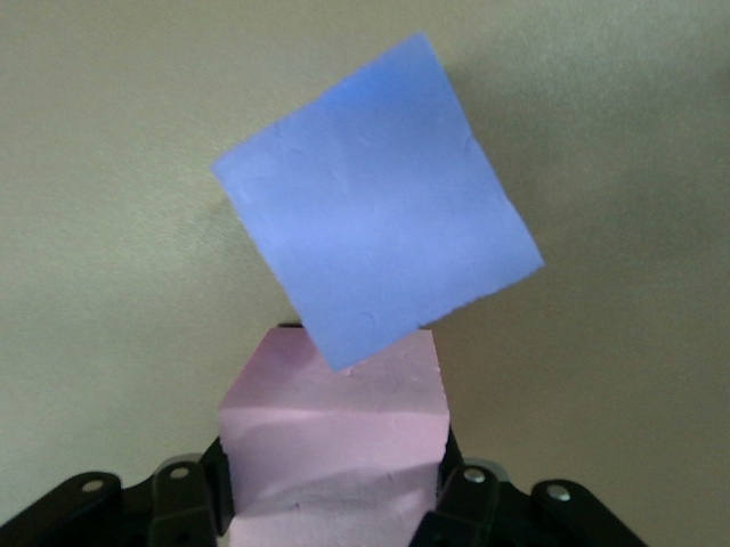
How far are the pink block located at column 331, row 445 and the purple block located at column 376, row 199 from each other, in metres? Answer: Looks like 0.07 metres.
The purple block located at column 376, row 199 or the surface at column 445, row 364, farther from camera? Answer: the surface at column 445, row 364
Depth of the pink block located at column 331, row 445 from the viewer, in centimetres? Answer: The camera is 12 centimetres from the pink block located at column 331, row 445.
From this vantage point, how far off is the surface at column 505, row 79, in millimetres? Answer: I'd estimate 152 millimetres.
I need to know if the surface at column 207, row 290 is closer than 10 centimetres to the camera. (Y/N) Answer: N
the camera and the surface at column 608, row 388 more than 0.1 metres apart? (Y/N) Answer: Y
